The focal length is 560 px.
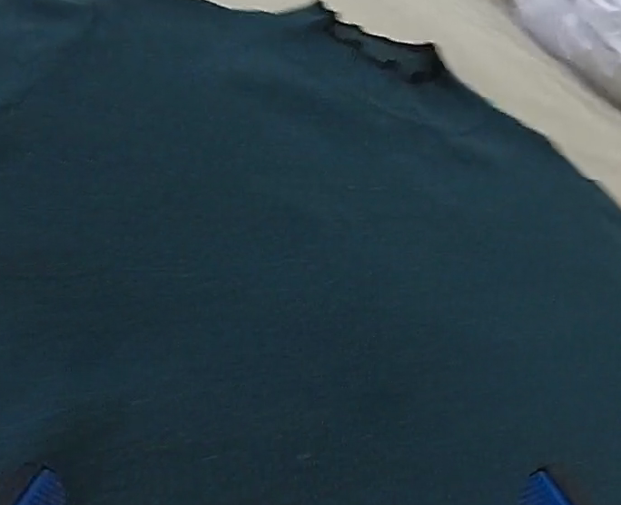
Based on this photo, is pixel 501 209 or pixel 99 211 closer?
pixel 99 211

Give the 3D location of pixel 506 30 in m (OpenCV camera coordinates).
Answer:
(0.194, -0.223, 0.498)

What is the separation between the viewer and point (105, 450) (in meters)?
0.130

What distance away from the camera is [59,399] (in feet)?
0.429

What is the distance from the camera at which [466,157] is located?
1.007 ft

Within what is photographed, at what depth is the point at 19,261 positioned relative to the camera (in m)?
0.146

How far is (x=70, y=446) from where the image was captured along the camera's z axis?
0.412 ft

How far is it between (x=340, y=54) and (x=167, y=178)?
0.160m

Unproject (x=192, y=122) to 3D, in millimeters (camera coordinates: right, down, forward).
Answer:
(-47, -53, 218)

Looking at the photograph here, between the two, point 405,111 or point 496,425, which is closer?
point 496,425

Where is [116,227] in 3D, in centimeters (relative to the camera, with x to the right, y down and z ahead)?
(-6.2, -0.9, 17.0)

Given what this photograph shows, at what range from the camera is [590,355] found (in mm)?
254

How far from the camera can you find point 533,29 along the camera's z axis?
57.4 centimetres

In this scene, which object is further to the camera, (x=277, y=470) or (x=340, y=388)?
(x=340, y=388)

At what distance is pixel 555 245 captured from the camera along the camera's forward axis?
0.975 ft

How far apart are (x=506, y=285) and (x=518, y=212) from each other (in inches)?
2.48

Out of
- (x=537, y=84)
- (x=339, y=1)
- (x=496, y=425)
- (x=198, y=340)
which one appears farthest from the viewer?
(x=537, y=84)

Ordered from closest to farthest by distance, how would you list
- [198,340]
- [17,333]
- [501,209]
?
[17,333], [198,340], [501,209]

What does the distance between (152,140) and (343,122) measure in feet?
0.343

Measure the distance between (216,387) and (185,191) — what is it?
0.242 feet

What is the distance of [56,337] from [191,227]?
6.2 cm

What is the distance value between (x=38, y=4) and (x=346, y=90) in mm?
163

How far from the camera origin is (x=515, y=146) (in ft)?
1.133
